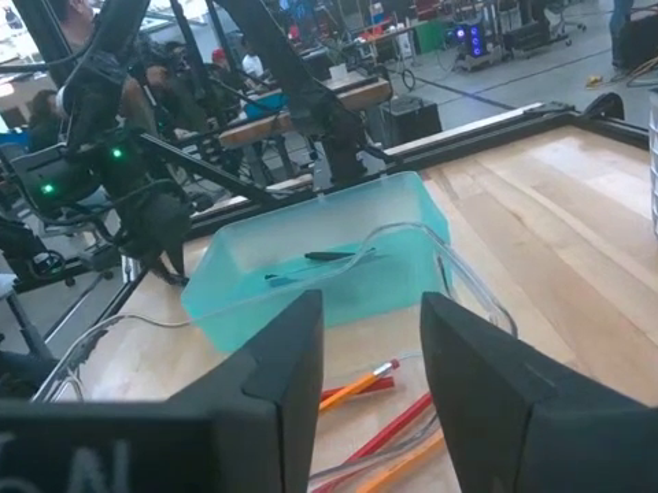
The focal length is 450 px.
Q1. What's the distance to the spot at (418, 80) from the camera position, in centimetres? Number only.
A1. 429.8

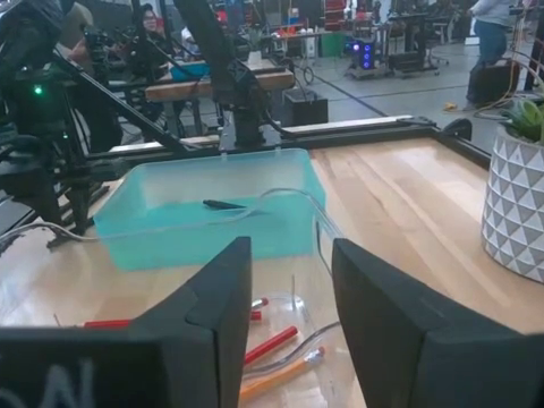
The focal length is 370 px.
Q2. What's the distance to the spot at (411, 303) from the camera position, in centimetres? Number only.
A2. 6.4

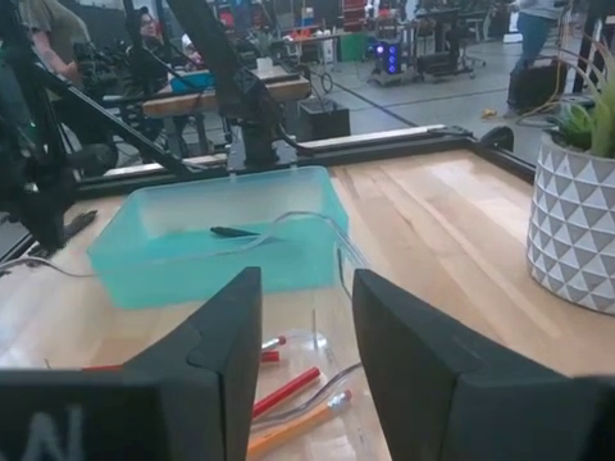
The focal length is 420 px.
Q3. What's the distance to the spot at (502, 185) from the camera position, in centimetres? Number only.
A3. 61.8

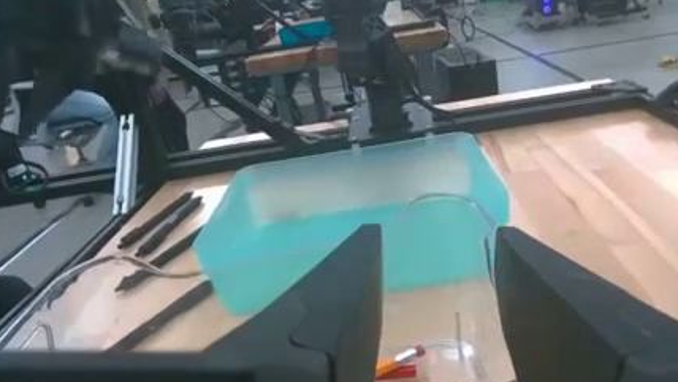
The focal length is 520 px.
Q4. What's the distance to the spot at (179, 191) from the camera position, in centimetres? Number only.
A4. 75.2

